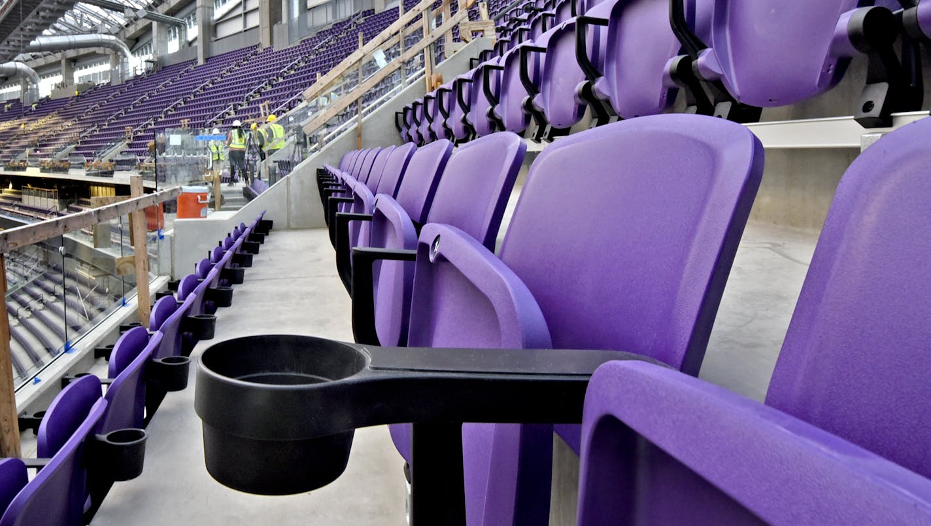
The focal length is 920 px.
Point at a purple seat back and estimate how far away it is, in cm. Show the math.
Location: (674, 240)
Edges: (557, 427), (716, 120)
Span in pixels = sqrt((716 - 557)^2 + (427 - 120)^2) = 346 px
Physical span ≈ 53.2 cm
Depth = focal length * physical span / span in pixels = 920 * 53.2 / 346 = 141.5 cm
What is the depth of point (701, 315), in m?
1.276
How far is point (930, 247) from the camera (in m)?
1.036
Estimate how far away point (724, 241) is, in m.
1.266
